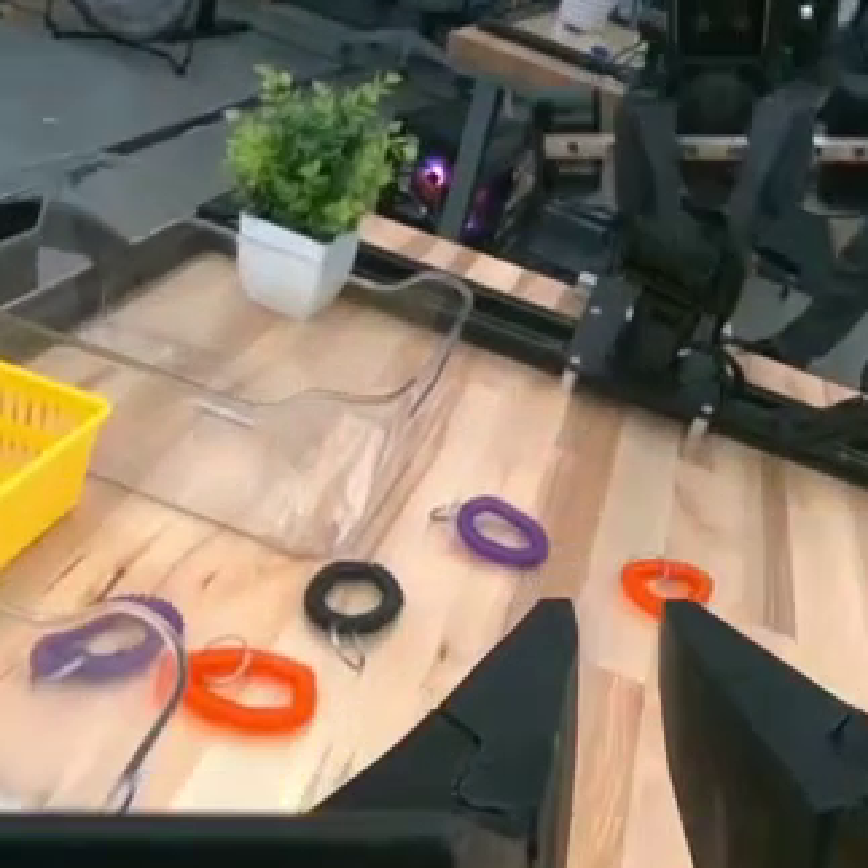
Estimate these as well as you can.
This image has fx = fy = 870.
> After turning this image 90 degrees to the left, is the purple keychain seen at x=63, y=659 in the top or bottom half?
bottom
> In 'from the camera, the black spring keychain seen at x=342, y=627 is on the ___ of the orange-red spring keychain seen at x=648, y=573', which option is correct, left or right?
left
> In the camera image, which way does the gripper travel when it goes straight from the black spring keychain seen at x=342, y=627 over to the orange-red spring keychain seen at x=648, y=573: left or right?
right
